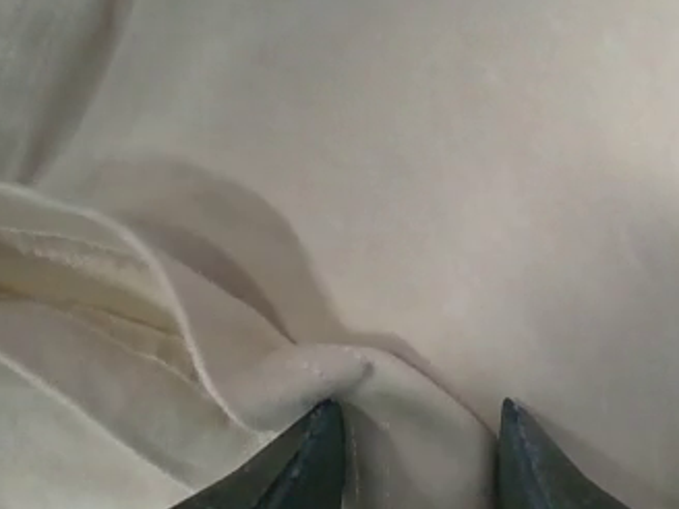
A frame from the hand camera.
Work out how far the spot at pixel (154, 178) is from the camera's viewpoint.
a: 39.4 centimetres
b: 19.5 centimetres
b
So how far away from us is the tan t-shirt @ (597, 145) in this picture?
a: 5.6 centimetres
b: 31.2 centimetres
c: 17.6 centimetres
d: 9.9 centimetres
c
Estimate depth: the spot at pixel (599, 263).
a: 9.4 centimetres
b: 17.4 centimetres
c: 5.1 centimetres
b
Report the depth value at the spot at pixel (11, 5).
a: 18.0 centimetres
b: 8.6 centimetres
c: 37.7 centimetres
a
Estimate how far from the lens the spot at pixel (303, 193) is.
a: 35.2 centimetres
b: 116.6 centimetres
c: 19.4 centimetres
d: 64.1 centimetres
c
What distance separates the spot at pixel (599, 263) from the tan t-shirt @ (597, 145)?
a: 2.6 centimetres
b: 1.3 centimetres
a
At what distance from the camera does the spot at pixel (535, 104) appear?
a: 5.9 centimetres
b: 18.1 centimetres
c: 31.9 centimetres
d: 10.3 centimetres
b
